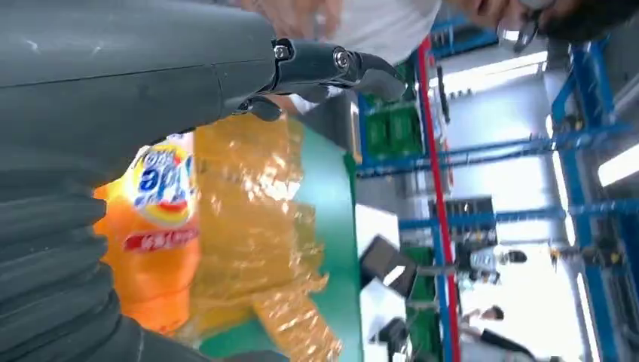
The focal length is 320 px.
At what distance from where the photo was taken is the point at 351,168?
0.804 m

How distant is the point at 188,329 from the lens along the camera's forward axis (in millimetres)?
319

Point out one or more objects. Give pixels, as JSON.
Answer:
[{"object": "bottle", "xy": [154, 227]}]
